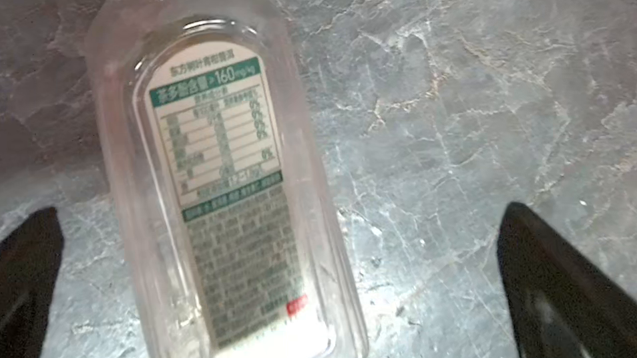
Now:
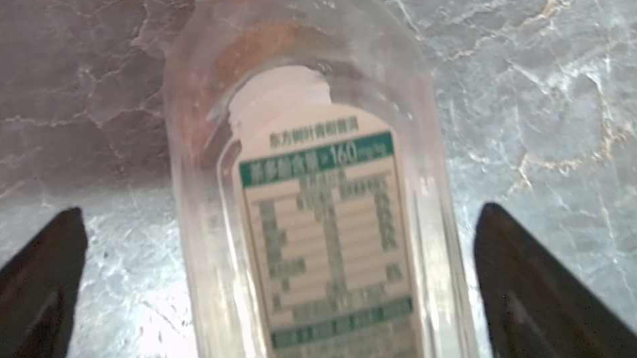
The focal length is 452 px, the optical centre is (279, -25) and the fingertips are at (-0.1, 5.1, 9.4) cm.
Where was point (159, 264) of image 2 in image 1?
[85, 237]
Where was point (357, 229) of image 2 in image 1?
[239, 126]
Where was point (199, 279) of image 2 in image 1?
[124, 197]
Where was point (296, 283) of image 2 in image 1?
[197, 171]
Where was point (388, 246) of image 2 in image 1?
[262, 136]
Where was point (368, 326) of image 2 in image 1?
[252, 195]
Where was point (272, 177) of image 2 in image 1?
[174, 98]
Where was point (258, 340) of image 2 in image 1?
[173, 221]
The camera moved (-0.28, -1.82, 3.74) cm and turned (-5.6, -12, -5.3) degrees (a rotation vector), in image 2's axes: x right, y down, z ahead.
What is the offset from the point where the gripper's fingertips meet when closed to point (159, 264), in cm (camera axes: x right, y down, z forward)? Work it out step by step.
Same point in image 1: (85, 237)
Lens distortion: small
With the camera's turn undone = (85, 237) rotated by (5.6, 12, 5.3) degrees = (177, 154)
Disparity in y = 154 − 264 = -110 px
Pixels from centre = 154 − (-25) = 179 px
Depth = (focal length × move down − pixels from centre × move ahead) / disparity = (452 × (-1.82) − 179 × 3.74) / (-110) = (-822.64 − 669.46) / (-110) = -1492.1 / (-110) = 13.6 cm
Right of the camera ≈ -3.6 cm
Down from the camera ≈ 8.2 cm
Offset = (right, down, depth) − fingertips = (-3.6, 8.2, 13.6) − (-0.1, 5.1, 9.4) = (-3.5, 3.1, 4.2) cm
Between the fingers? no
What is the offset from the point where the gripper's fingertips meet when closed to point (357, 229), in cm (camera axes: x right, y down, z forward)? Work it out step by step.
Same point in image 1: (239, 126)
Lens distortion: small
With the camera's turn undone = (239, 126) rotated by (5.6, 12, 5.3) degrees = (322, 78)
Disparity in y = 78 − 229 = -151 px
Pixels from centre = 78 − (-25) = 103 px
Depth = (focal length × move down − pixels from centre × move ahead) / disparity = (452 × (-1.82) − 103 × 3.74) / (-151) = (-822.64 − 385.22) / (-151) = -1207.86 / (-151) = 8.0 cm
Right of the camera ≈ 1.4 cm
Down from the camera ≈ 4.2 cm
Offset = (right, down, depth) − fingertips = (1.4, 4.2, 8.0) − (-0.1, 5.1, 9.4) = (1.5, -0.9, -1.4) cm
Between the fingers? maybe
